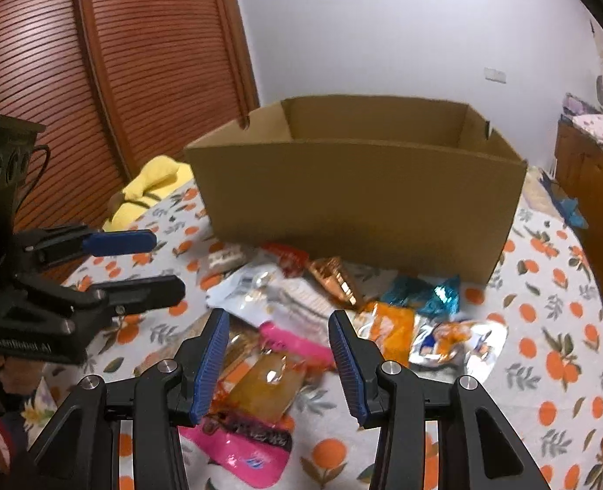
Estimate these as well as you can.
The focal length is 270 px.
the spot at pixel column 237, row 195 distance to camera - 256 millimetres
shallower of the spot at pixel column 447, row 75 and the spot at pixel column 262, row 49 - The spot at pixel column 447, row 75
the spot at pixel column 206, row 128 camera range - 1019 millimetres
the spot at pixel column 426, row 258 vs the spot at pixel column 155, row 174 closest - The spot at pixel column 426, row 258
